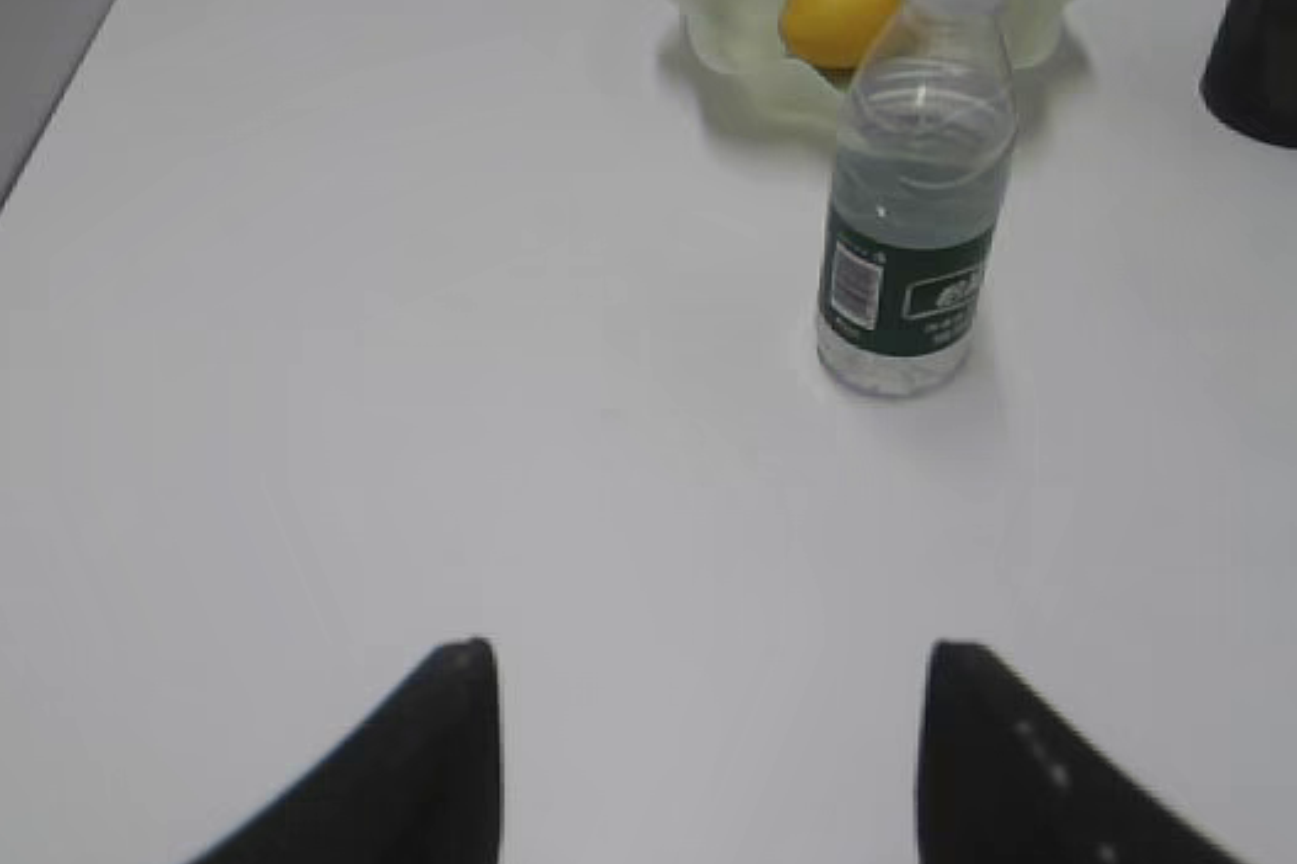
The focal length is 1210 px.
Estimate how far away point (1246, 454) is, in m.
0.436
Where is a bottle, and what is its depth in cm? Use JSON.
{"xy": [929, 126], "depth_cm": 37.4}
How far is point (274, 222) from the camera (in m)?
0.532
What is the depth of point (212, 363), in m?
0.476
